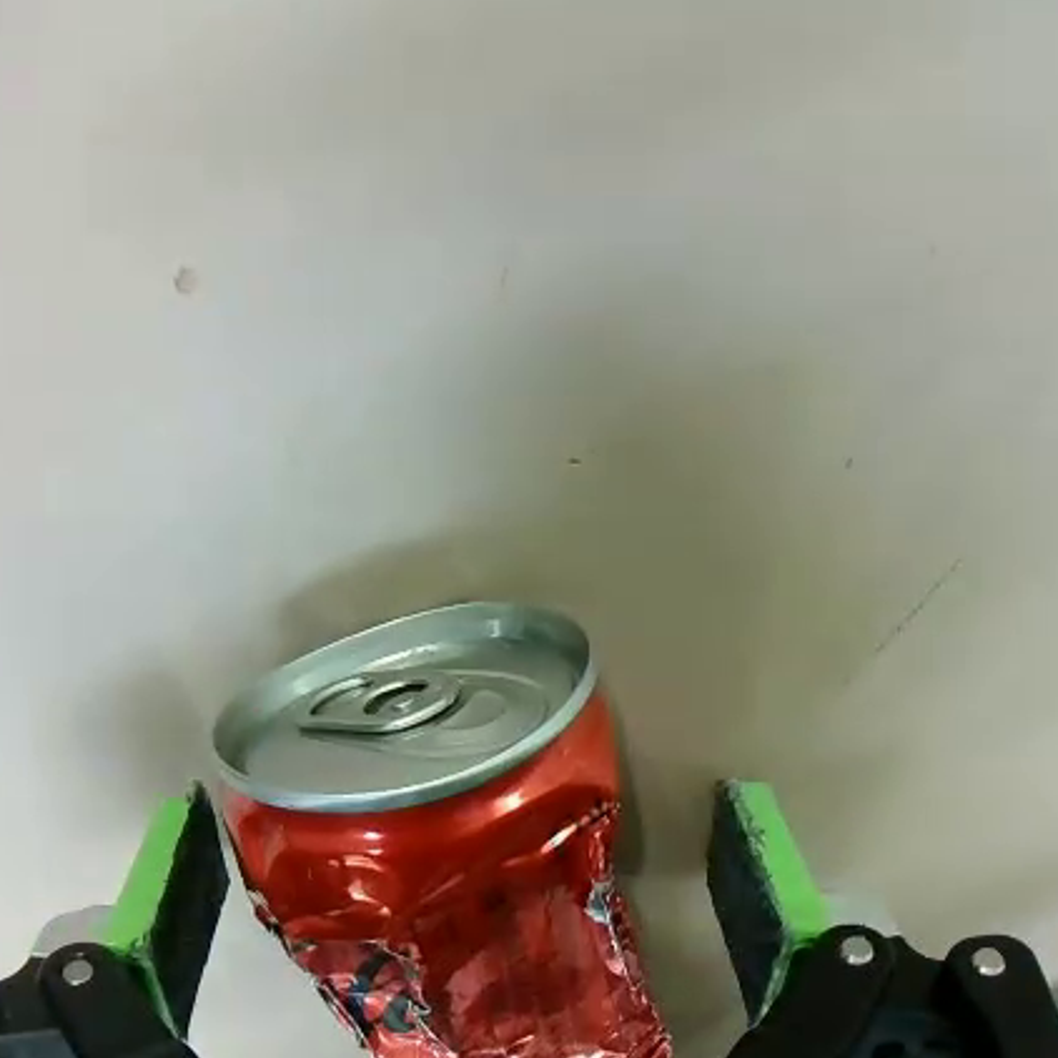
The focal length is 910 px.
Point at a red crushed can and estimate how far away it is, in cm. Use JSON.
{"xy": [424, 780], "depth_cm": 10.1}
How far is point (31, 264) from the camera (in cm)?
12.5
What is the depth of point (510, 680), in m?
0.115
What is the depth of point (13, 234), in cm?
12.4
